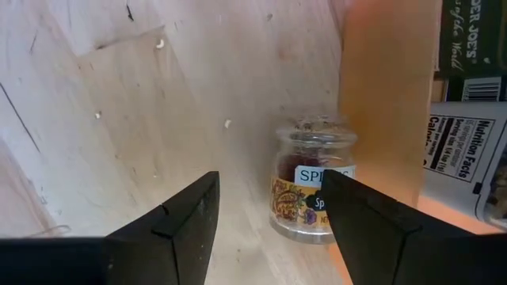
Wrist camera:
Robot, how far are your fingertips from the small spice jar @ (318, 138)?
roughly 2.8 cm
